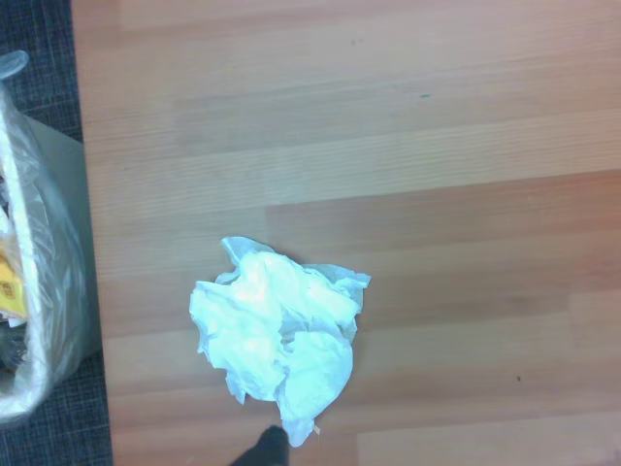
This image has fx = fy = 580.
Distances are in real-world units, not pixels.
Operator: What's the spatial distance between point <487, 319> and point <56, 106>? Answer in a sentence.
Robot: The actual distance between point <487, 319> and point <56, 106> is close to 91.1 centimeters.
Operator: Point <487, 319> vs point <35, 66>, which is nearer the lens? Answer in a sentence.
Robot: Checking point <487, 319> against point <35, 66>, the one with less depth is point <487, 319>.
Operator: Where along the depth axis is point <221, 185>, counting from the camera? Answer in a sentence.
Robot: Along the camera's viewing axis, point <221, 185> is 43.8 centimeters out.
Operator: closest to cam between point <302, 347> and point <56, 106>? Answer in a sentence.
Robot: Between point <56, 106> and point <302, 347>, the nearer to the camera turns out to be point <302, 347>.
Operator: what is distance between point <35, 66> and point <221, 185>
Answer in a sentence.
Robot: Taking depth into account, point <35, 66> and point <221, 185> are 80.3 centimeters apart.
